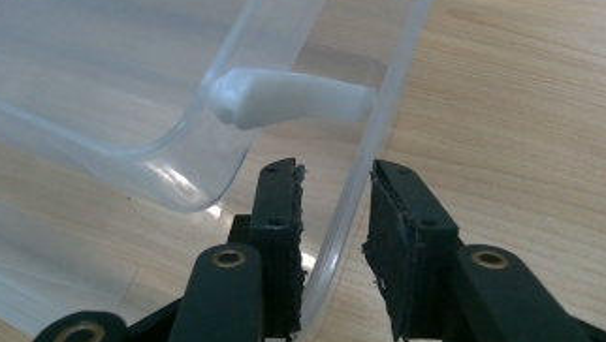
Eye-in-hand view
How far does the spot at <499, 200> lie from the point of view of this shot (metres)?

~0.195 m.

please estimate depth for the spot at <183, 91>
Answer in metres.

~0.240 m.

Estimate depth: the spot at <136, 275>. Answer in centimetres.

~19.7 cm.

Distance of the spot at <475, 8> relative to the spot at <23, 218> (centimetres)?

~28.8 cm.

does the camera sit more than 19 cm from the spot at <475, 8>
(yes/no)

Yes.

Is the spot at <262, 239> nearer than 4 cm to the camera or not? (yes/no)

No.

